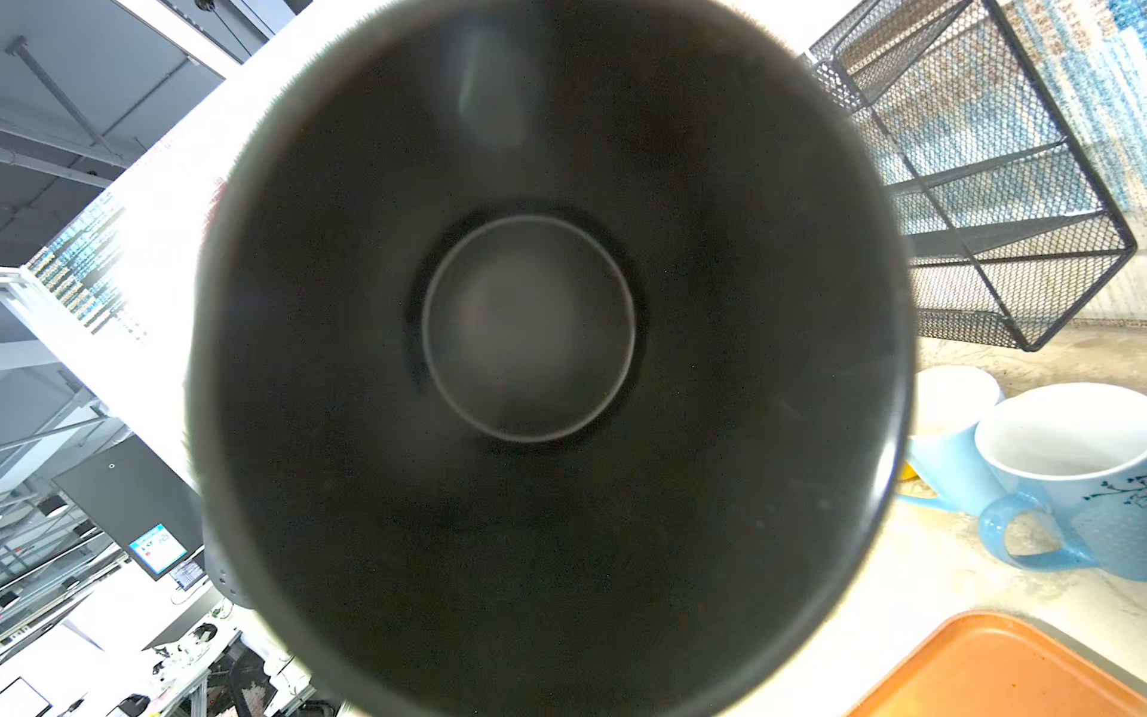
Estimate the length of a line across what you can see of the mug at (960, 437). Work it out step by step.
Real span ~ 11.9 cm
Opposite edges: (949, 511), (971, 366)
Apparent span = sqrt((971 - 949)**2 + (511 - 366)**2) = 147 px
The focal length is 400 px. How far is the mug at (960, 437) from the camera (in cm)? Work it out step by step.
Depth = focal length * real span / apparent span = 400 * 11.9 / 147 = 32.4 cm
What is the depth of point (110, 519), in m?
0.69
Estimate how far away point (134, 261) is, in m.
0.65
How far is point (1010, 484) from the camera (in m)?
0.27
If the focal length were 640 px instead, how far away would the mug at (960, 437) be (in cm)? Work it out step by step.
Depth = focal length * real span / apparent span = 640 * 11.9 / 147 = 51.8 cm
